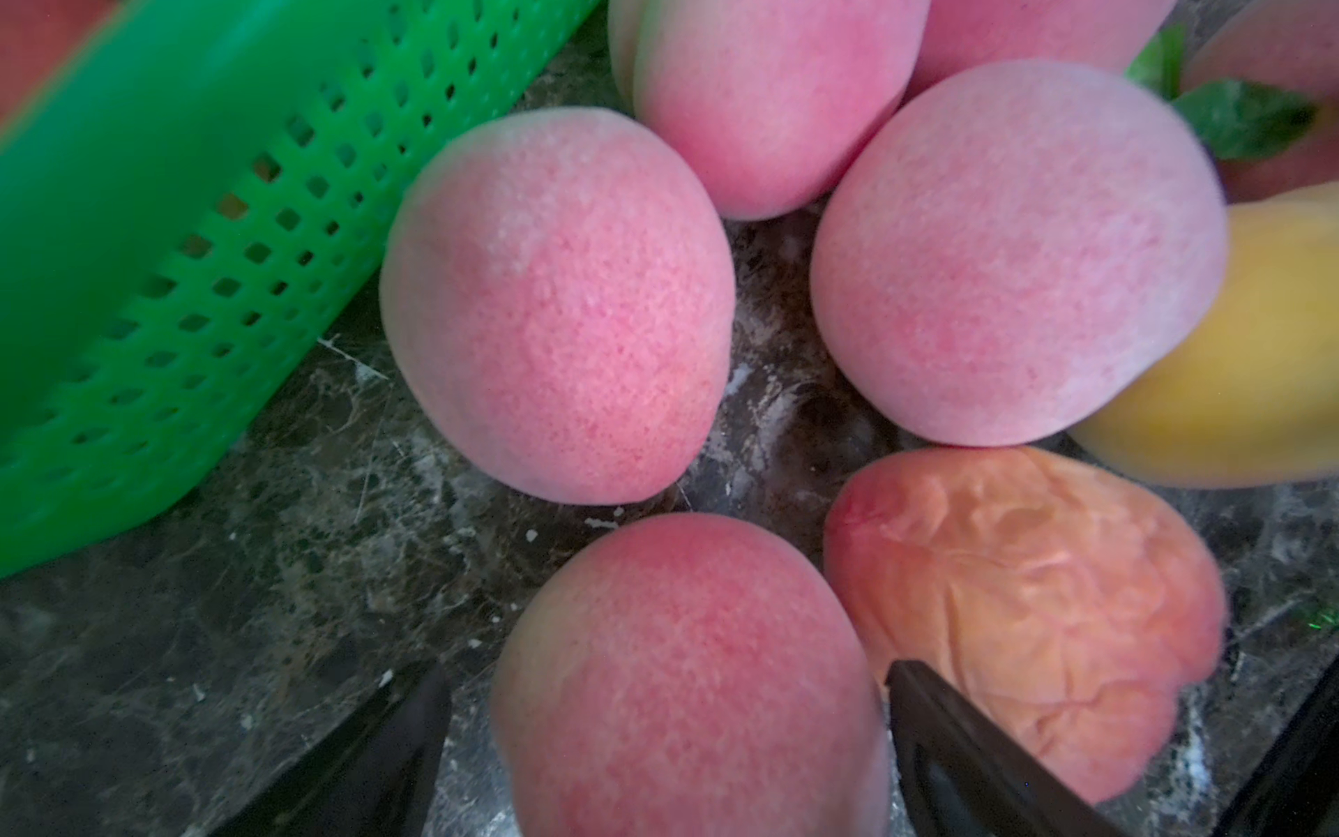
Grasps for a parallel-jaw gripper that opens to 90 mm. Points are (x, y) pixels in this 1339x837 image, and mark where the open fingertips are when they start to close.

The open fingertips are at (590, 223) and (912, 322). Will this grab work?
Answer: No

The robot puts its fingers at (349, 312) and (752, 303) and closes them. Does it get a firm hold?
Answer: Yes

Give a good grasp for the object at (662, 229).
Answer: [[345, 366], [761, 294]]

